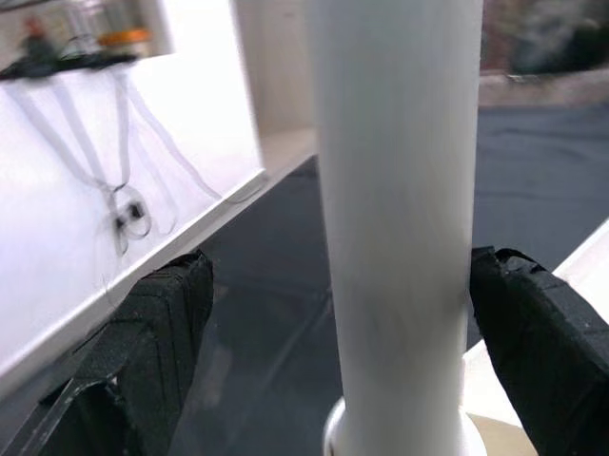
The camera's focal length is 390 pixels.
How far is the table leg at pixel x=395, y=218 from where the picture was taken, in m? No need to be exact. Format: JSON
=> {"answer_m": 0.08}
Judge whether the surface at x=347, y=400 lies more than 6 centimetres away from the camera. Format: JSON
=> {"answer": true}
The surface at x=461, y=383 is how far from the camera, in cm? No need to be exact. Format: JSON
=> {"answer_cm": 10}
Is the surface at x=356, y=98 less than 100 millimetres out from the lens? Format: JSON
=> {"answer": true}
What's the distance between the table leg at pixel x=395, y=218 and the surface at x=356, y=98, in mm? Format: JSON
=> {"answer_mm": 25}
